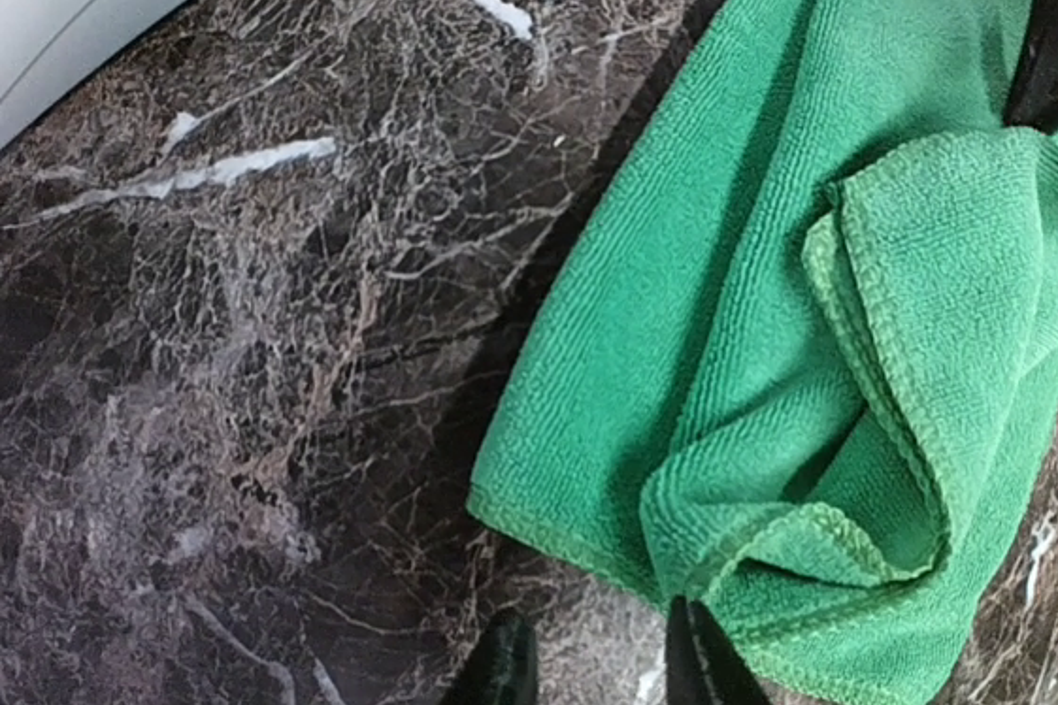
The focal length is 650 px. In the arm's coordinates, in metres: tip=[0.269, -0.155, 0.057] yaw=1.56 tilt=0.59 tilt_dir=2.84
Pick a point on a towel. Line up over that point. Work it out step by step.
Towel: at (777, 413)
Spot straight below the gripper: (563, 557)
Error right in the picture: about 0.041 m
Error up in the picture: about 0.032 m
Picture right, in the arm's axes = (cos(yaw), sin(yaw)) = (cos(1.56), sin(1.56)) = (0.011, 1.000)
Picture up, in the arm's axes = (-sin(yaw), cos(yaw)) = (-1.000, 0.011)
Move = error right * picture right + error up * picture up = 0.041 * (0.011, 1.000) + 0.032 * (-1.000, 0.011) = (-0.032, 0.041) m
Target = tip + move = (0.269, -0.155) + (-0.032, 0.041) = (0.237, -0.114) m
Distance to move = sqrt((-0.032)^2 + 0.041^2) = 0.052 m
Lined up before moving (within 0.02 m)? 0.052 >= 0.02, so no
